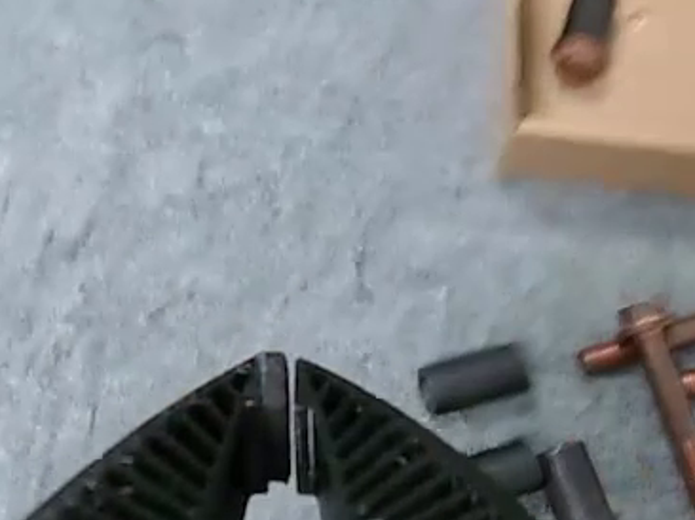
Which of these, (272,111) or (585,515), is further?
(272,111)

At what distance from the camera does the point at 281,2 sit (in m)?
0.35

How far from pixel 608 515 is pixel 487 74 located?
0.17 m

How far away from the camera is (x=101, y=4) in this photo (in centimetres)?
34.7

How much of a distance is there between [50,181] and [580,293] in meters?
0.20

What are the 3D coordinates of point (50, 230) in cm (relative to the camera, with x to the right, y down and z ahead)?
(-10.7, -1.1, 30.9)

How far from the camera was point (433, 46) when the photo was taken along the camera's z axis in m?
0.34

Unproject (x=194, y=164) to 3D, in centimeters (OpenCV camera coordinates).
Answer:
(-5.7, -3.6, 32.1)

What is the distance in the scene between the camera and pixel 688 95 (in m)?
0.34

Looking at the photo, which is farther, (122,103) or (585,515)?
(122,103)

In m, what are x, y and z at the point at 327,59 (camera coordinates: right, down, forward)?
(-0.008, -0.079, 0.339)

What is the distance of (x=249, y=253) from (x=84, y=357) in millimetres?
67

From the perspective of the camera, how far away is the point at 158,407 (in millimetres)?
286

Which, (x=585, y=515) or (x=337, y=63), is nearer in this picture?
(x=585, y=515)

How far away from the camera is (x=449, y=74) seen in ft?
1.10

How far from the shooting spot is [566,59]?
1.055ft

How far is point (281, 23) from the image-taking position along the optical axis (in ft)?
1.13

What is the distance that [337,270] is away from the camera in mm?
307

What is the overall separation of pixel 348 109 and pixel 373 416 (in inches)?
8.84

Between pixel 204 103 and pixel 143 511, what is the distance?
0.25m

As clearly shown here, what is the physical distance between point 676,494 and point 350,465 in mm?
207
